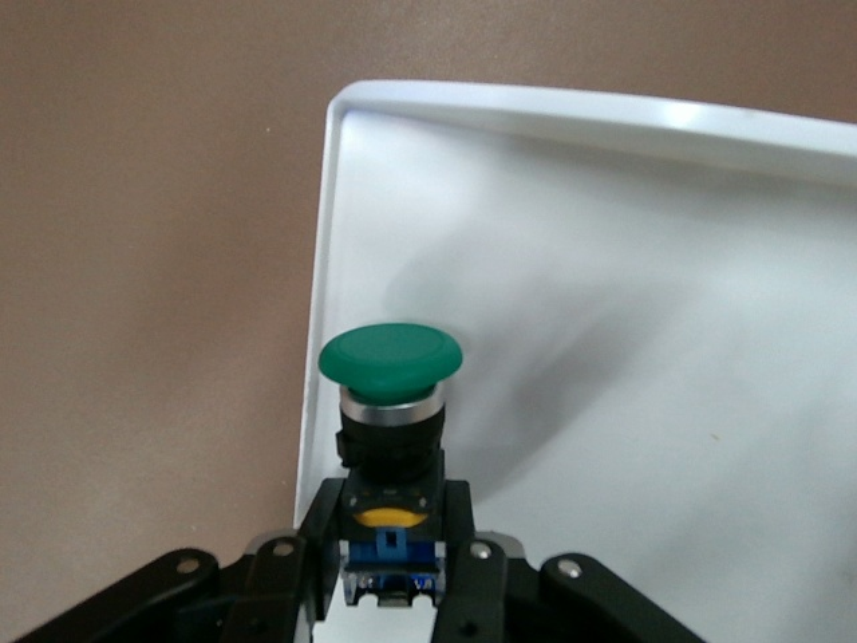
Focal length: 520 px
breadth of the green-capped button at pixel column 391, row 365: 40 mm.
